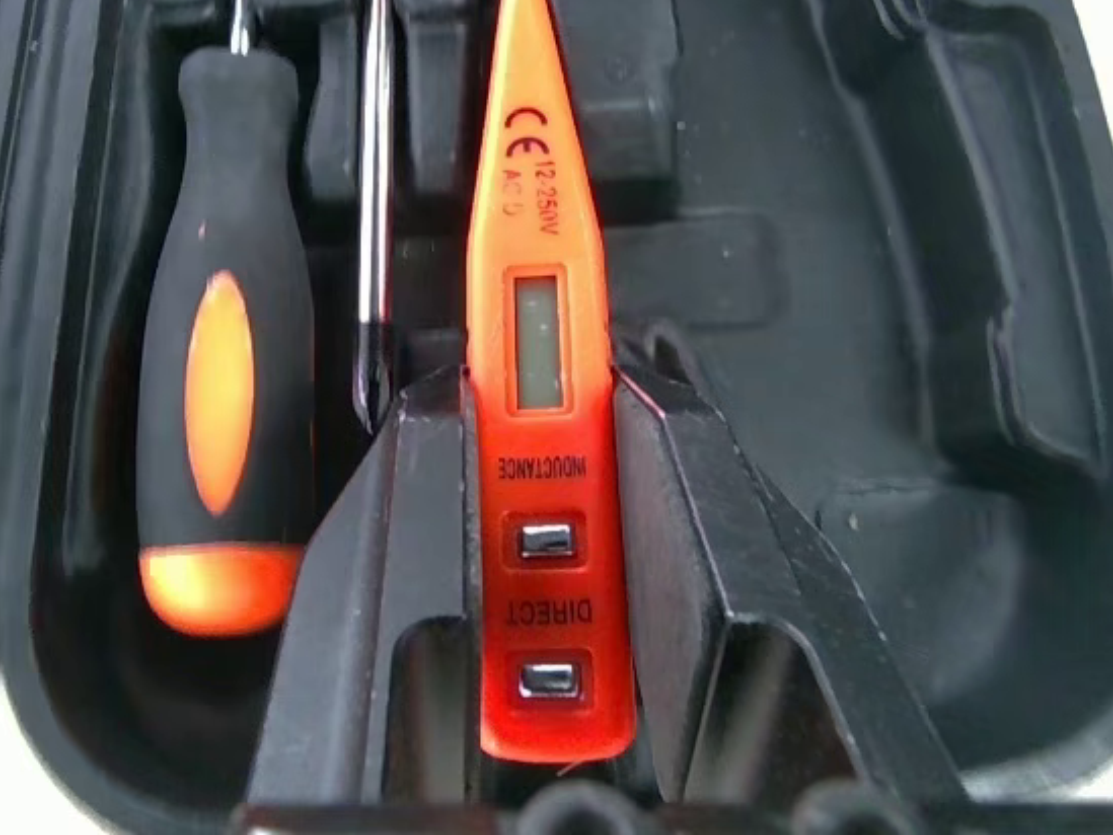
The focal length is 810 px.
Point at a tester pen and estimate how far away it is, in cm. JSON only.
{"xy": [526, 369], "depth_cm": 9.1}
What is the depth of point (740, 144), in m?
0.13
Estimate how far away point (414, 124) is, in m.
0.12
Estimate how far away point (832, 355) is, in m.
0.12
